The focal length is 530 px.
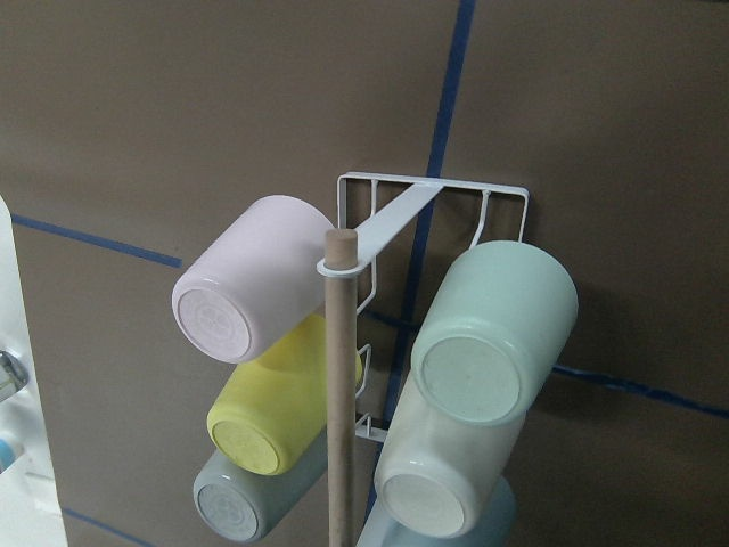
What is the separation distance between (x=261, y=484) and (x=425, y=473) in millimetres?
116

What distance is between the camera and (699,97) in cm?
30.2

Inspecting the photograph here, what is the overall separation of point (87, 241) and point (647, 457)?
1.666 ft

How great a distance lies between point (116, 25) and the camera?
1.324 feet

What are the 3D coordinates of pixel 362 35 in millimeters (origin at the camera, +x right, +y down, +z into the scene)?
(-1, -159, 350)

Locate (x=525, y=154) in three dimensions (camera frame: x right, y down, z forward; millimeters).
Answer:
(104, -79, 344)

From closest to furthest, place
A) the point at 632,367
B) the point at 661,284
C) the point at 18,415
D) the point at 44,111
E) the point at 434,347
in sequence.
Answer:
the point at 434,347 → the point at 661,284 → the point at 632,367 → the point at 44,111 → the point at 18,415

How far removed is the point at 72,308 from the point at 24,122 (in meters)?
0.181

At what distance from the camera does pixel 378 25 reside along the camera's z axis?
0.344m

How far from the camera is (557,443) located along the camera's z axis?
1.356ft

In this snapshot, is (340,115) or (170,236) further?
(170,236)

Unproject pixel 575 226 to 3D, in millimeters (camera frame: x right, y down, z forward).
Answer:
(139, -33, 350)

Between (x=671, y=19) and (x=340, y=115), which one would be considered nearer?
(x=671, y=19)

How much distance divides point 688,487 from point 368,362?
0.256 metres

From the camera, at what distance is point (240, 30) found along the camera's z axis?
0.374 metres

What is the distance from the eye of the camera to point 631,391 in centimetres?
37.8

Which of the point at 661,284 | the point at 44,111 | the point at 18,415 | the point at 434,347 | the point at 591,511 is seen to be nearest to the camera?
the point at 434,347

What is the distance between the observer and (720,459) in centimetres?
37.5

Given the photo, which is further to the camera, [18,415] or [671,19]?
[18,415]

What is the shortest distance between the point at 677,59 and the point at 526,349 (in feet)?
0.669

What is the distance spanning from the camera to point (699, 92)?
0.301 m

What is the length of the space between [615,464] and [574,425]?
44 mm

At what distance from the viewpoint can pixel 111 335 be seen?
53.0cm
